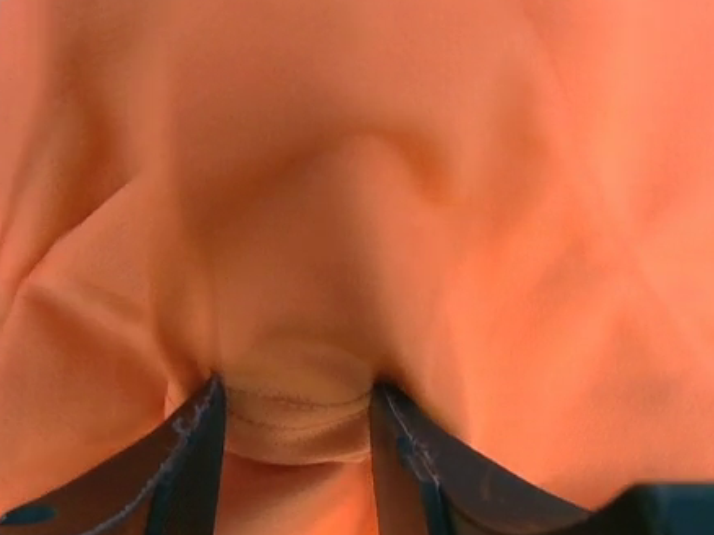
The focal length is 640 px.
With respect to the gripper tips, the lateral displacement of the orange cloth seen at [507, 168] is 4.4 cm right.
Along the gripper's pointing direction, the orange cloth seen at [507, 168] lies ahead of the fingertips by 2.9 cm.
